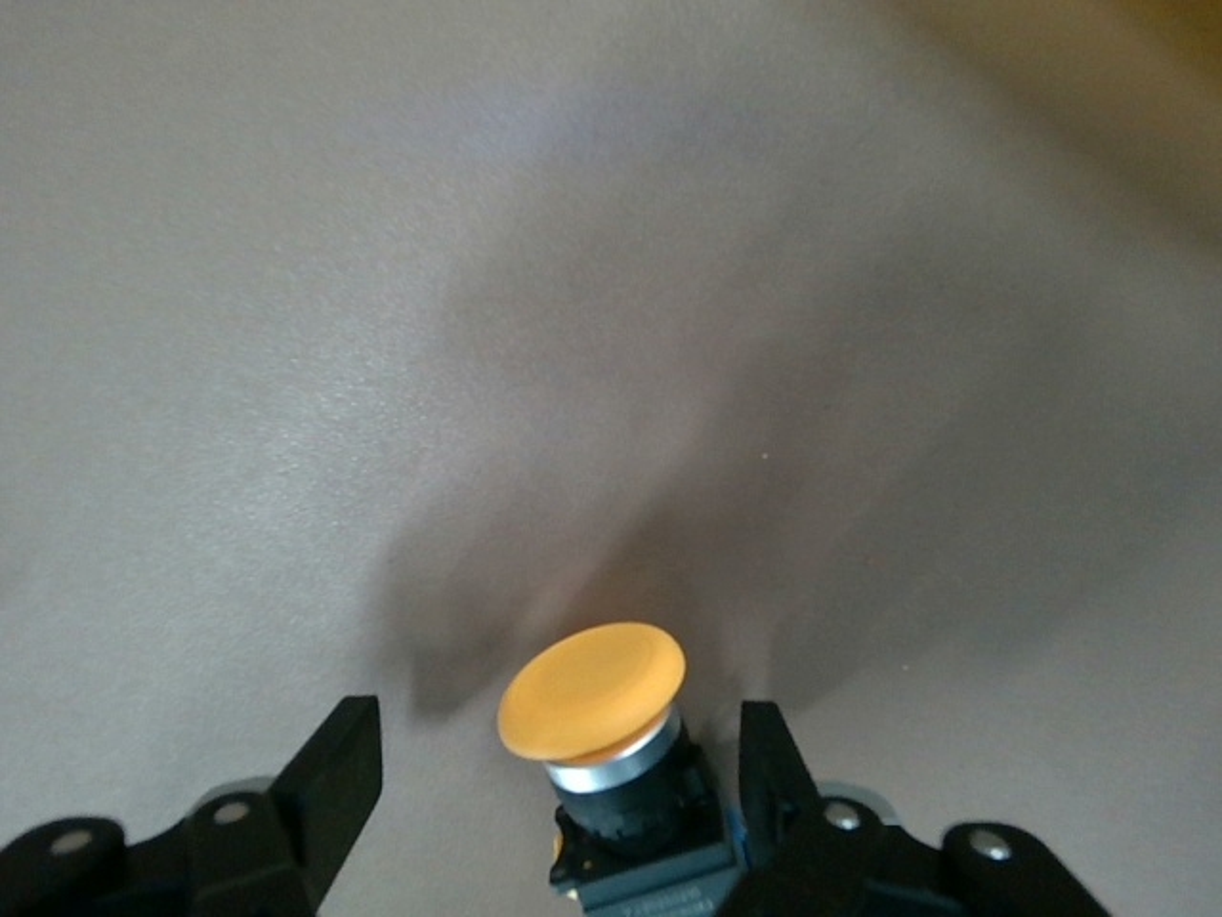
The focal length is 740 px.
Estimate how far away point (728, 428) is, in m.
0.16
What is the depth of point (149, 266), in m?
0.15
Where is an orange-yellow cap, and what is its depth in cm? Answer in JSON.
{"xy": [600, 686], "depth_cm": 14.1}
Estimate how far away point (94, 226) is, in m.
0.15
